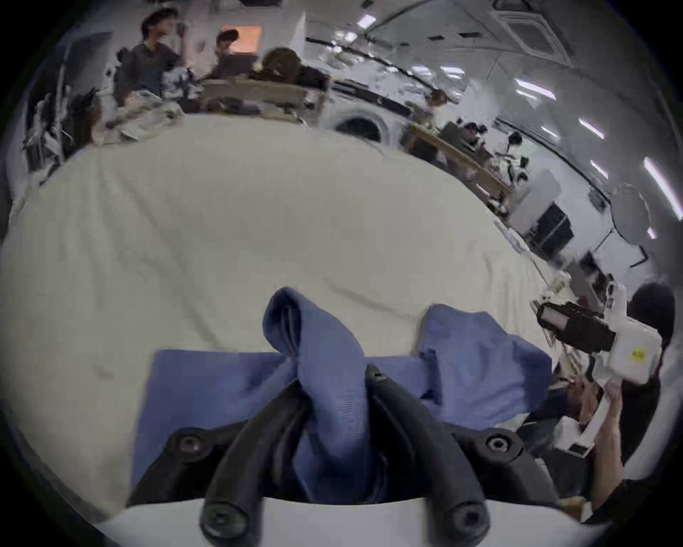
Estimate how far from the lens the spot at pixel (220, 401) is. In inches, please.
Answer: 4 inches.
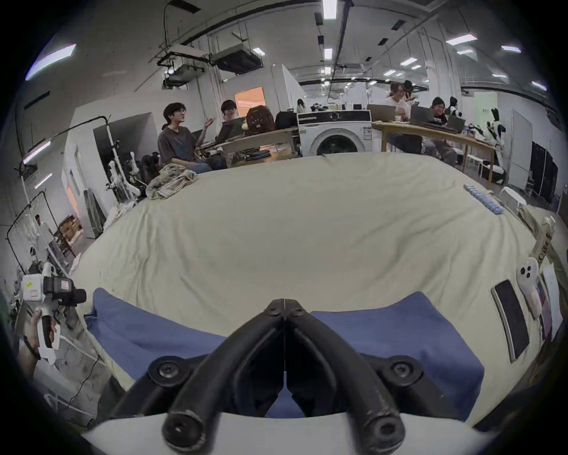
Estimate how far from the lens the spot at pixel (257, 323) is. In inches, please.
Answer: 3 inches.
